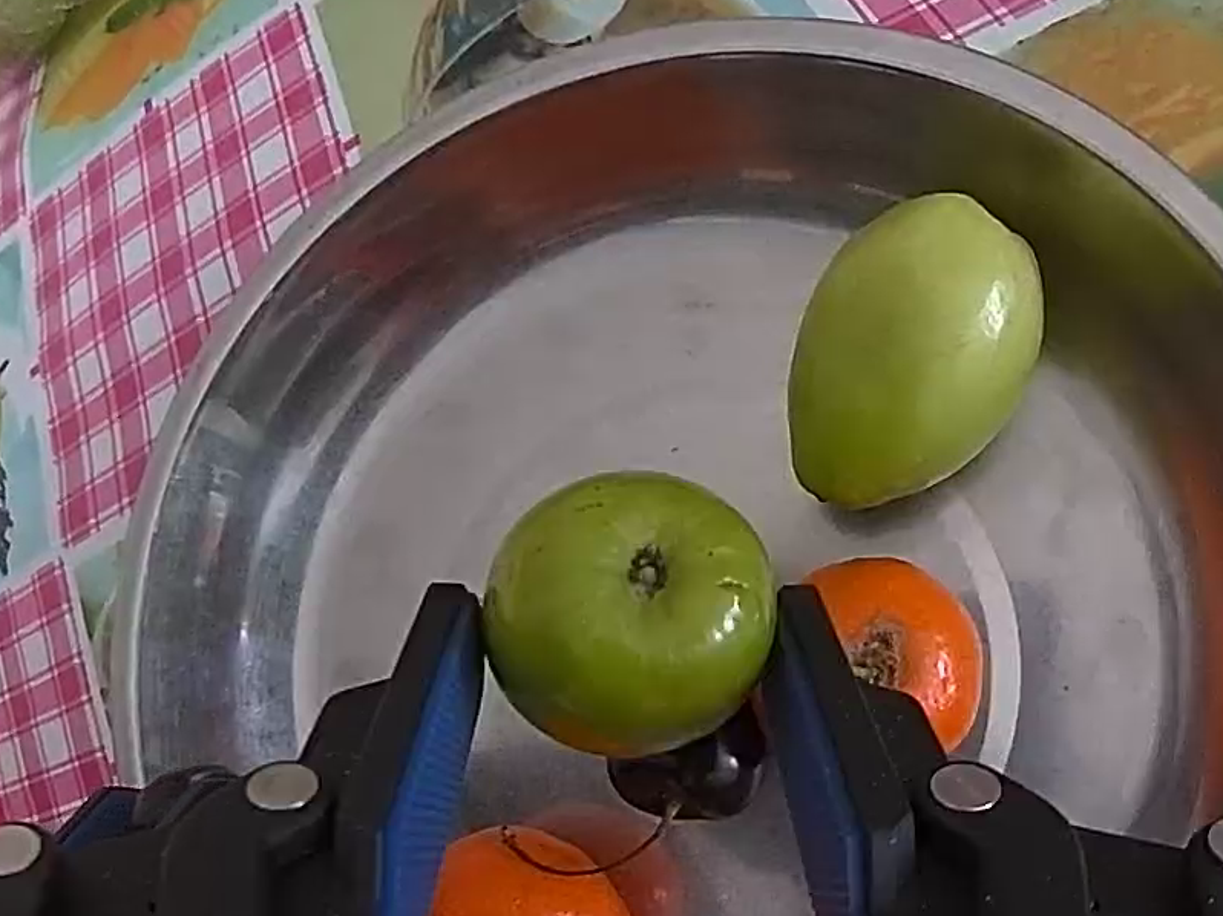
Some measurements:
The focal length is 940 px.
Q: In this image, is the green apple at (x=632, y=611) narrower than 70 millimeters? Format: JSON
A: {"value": true}
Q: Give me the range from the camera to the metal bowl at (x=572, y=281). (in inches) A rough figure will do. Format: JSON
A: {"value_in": 8}
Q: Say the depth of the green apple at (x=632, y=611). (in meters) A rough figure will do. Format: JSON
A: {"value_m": 0.10}
